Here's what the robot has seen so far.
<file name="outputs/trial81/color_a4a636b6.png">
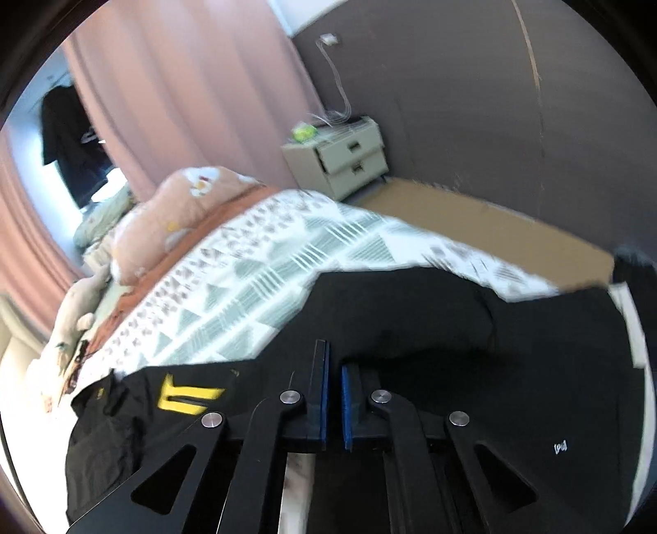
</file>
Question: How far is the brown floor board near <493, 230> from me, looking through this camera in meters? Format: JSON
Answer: {"value_m": 0.852}

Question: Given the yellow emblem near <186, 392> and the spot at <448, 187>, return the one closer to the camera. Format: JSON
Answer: {"value": "yellow emblem near <186, 392>"}

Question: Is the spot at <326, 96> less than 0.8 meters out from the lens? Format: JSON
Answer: {"value": false}

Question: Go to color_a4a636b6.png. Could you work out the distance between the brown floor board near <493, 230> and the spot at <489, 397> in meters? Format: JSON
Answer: {"value_m": 0.936}

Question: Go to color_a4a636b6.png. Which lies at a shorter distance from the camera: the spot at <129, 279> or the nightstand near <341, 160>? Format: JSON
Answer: {"value": "spot at <129, 279>"}

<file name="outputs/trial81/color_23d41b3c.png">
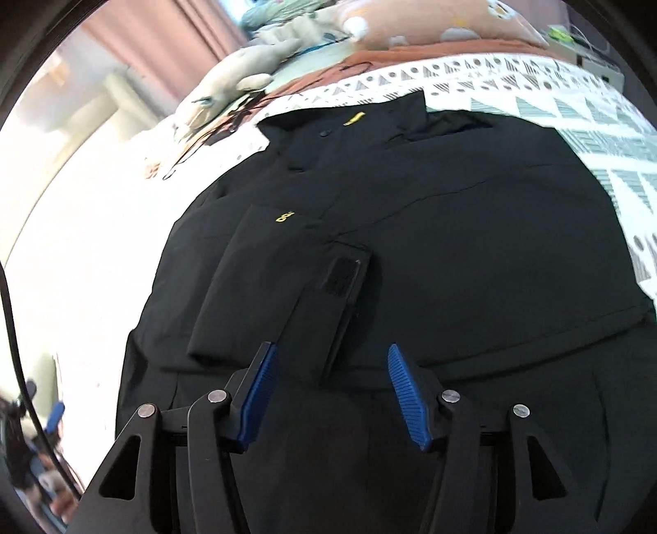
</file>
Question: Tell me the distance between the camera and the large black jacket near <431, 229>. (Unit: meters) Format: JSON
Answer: {"value_m": 0.173}

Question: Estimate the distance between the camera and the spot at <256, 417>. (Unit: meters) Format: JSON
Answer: {"value_m": 0.079}

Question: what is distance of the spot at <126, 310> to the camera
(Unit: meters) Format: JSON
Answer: {"value_m": 0.371}

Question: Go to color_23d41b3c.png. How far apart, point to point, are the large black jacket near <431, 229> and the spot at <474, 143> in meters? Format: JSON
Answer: {"value_m": 0.130}

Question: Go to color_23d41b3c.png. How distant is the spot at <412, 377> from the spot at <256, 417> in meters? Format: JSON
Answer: {"value_m": 0.058}

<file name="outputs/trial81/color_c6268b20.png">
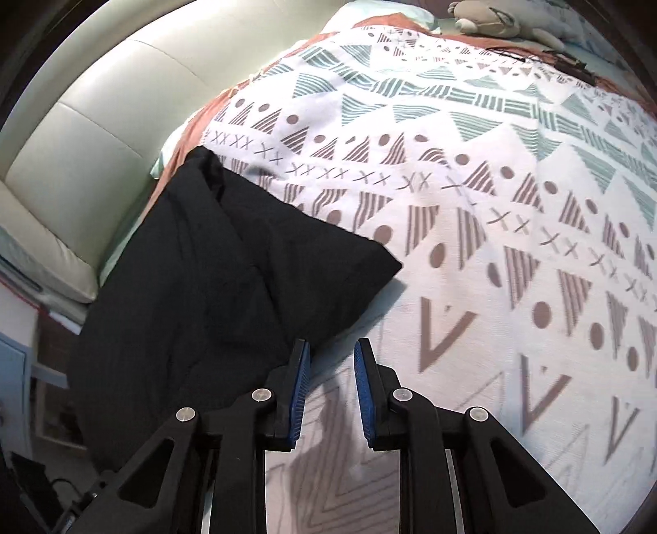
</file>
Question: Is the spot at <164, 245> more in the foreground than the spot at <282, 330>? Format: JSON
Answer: {"value": false}

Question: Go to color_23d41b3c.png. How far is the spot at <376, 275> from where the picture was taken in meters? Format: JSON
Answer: {"value_m": 0.173}

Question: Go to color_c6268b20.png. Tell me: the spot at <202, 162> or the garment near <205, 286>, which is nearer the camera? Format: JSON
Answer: {"value": "garment near <205, 286>"}

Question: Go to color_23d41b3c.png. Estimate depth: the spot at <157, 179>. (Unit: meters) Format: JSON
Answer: {"value_m": 0.621}

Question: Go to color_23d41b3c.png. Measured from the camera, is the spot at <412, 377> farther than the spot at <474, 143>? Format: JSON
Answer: {"value": false}

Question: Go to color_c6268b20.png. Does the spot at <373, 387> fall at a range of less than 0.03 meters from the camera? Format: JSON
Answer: {"value": false}

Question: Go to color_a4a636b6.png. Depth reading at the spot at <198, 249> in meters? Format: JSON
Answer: {"value_m": 0.617}

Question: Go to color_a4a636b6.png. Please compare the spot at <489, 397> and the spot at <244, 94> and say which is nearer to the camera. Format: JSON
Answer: {"value": "spot at <489, 397>"}

